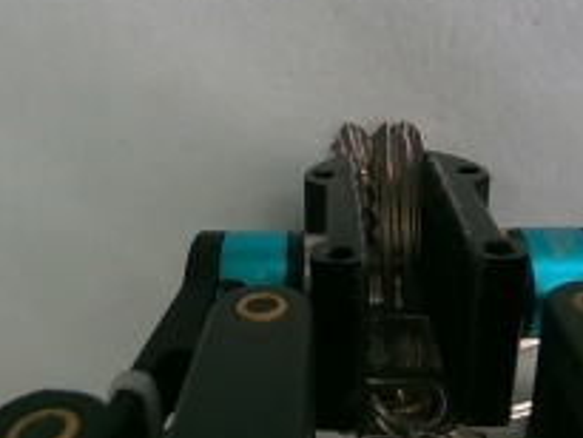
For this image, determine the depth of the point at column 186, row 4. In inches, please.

The point at column 186, row 4 sits about 4.5 inches away.

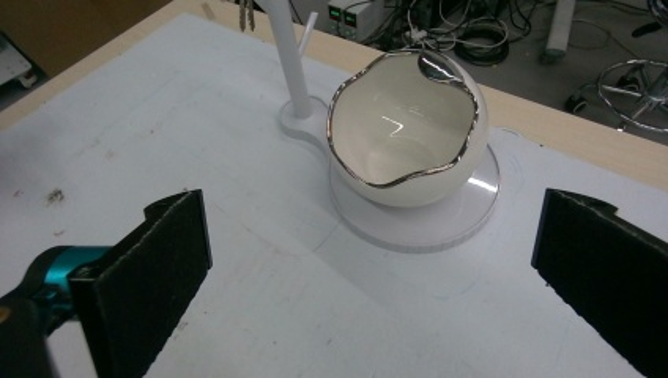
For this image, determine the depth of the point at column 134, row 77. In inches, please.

The point at column 134, row 77 sits about 19.6 inches away.

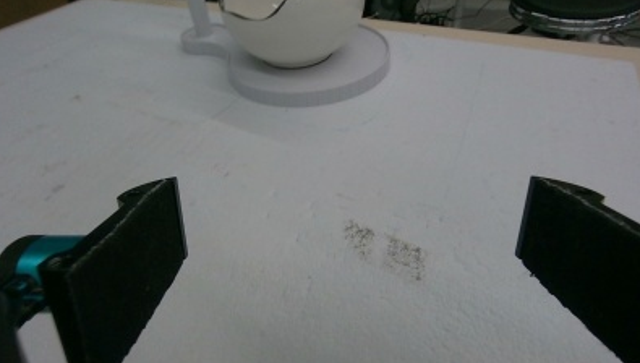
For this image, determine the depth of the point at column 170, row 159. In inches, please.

The point at column 170, row 159 sits about 10.7 inches away.

